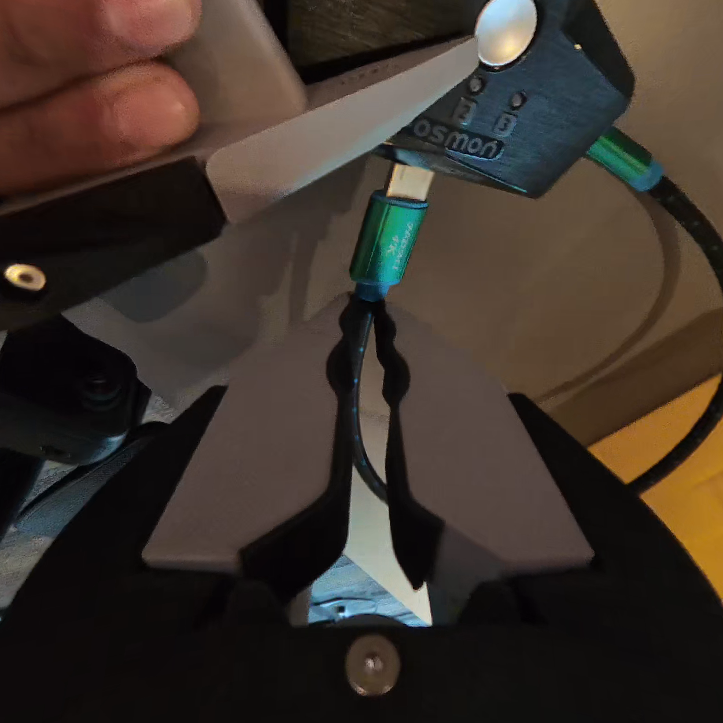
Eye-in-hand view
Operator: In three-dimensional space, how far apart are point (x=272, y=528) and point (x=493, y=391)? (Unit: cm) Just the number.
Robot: 5.1
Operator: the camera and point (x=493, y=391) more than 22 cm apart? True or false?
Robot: false
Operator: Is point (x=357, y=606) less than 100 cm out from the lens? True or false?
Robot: false
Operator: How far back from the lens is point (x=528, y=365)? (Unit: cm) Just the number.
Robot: 24.2
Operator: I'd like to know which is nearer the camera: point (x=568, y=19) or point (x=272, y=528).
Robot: point (x=272, y=528)
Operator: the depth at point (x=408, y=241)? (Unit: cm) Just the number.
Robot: 13.3
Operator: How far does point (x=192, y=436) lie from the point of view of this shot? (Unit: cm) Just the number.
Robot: 8.5
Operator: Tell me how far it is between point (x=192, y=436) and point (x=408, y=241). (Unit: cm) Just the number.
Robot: 8.1
